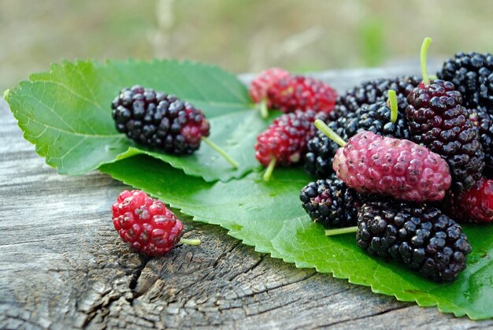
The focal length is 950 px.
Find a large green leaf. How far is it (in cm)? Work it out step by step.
Pixel: (94, 134)
Opposite edges: (11, 108), (266, 122)
Size in the image = sqrt((266 - 11)^2 + (122 - 108)^2) = 255 px
True size ≈ 6.9 cm
Distance from the camera = focal length * true size / size in the image = 950 * 6.9 / 255 = 25.7 cm
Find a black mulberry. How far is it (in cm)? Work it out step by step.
Pixel: (413, 238)
Opposite edges: (357, 216), (466, 258)
Size in the image = sqrt((466 - 357)^2 + (258 - 216)^2) = 117 px
True size ≈ 2.4 cm
Distance from the camera = focal length * true size / size in the image = 950 * 2.4 / 117 = 19.5 cm
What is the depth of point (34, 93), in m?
0.24
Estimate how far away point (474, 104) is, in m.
0.23
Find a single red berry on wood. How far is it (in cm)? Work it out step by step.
Pixel: (146, 223)
Opposite edges: (116, 200), (174, 245)
Size in the image = sqrt((174 - 116)^2 + (245 - 200)^2) = 73 px
True size ≈ 1.6 cm
Distance from the camera = focal length * true size / size in the image = 950 * 1.6 / 73 = 20.8 cm
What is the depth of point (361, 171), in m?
0.20
